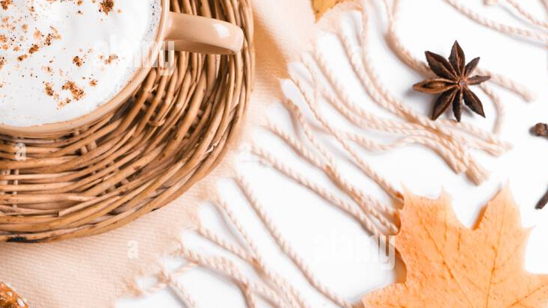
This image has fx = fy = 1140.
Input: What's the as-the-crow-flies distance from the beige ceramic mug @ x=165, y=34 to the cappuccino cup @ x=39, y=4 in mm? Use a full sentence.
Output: A straight line from the beige ceramic mug @ x=165, y=34 to the cappuccino cup @ x=39, y=4 would be 46 mm long.
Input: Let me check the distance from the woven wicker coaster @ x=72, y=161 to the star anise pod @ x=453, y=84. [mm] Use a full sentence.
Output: Taking depth into account, the woven wicker coaster @ x=72, y=161 and the star anise pod @ x=453, y=84 are 173 mm apart.
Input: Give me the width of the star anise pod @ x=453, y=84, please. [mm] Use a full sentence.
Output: The real width of the star anise pod @ x=453, y=84 is roughly 29 mm.
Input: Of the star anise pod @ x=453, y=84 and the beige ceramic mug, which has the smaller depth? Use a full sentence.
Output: When the star anise pod @ x=453, y=84 and the beige ceramic mug are compared by distance to the camera, the closer is the beige ceramic mug.
